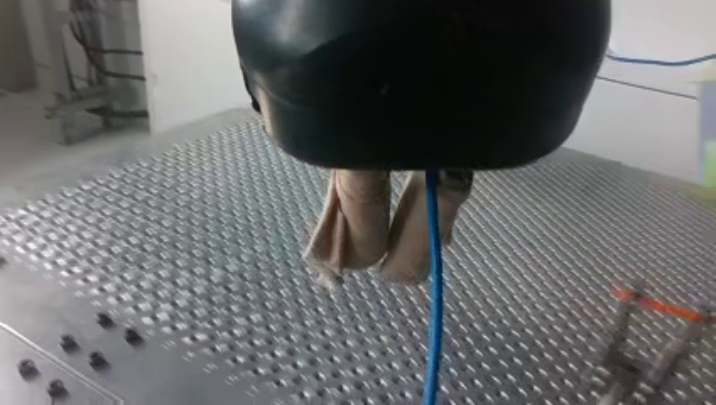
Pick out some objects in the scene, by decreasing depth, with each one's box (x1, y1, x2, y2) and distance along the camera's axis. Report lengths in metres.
1. black metal nut: [123, 327, 144, 346]; 0.383 m
2. black metal nut: [59, 334, 79, 353]; 0.369 m
3. black metal nut: [88, 351, 108, 370]; 0.357 m
4. black metal nut: [17, 359, 39, 378]; 0.348 m

